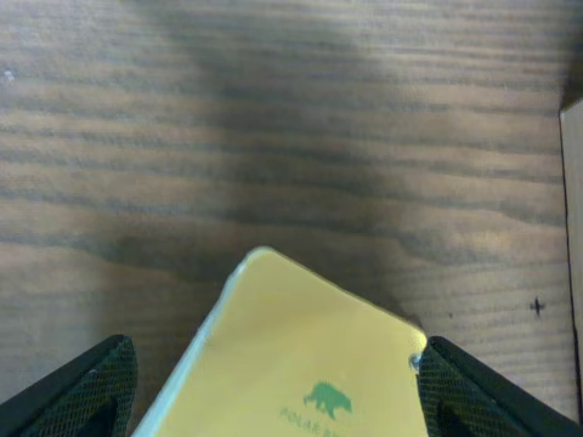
For this image, determine the depth of pixel (494,350). About 5.5 in
How much distance lies between pixel (132,145) and pixel (547,306), point to point? About 6.4 in
Tell me which of pixel (415,403) and pixel (79,137) is more distant from the lens. Pixel (79,137)
What's the distance from my viewpoint to pixel (406,132)? About 6.2 in
What's the camera depth reading for pixel (77,200)? About 5.2 in
Pixel (406,132) from pixel (415,403), distance? About 3.8 in
Let me know whether pixel (132,145) is farther from the camera than 6.9 in. Yes or no? No
